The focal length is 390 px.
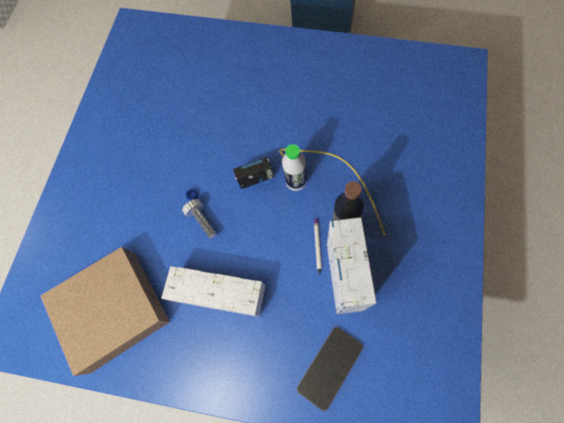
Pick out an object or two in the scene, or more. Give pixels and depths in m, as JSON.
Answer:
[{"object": "bottle", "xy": [294, 168], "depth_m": 0.850}, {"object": "box", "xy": [214, 291], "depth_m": 0.838}, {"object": "bolt", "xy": [199, 217], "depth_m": 0.932}]

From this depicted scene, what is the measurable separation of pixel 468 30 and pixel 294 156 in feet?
5.525

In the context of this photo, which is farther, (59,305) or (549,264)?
(549,264)

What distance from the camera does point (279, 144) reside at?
1.013m

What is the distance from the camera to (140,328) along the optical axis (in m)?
0.830

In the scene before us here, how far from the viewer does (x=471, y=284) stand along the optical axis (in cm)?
86.5

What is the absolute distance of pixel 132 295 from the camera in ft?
2.799

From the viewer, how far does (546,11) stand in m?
1.951

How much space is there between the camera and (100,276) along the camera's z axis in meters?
0.872

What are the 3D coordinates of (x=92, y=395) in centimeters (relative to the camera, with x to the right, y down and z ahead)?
(-72.7, 70.5, 155.5)

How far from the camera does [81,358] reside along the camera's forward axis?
0.821m

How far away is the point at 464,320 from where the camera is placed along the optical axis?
844 millimetres

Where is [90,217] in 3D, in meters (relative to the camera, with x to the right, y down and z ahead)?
(-0.473, 0.015, 0.990)

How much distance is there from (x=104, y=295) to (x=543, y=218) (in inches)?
66.44

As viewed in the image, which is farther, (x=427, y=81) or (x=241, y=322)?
(x=427, y=81)

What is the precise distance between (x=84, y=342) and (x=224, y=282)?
0.307 metres

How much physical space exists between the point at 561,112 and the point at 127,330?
2.012 m

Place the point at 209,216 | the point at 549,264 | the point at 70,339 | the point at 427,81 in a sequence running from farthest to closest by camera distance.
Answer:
1. the point at 549,264
2. the point at 427,81
3. the point at 209,216
4. the point at 70,339
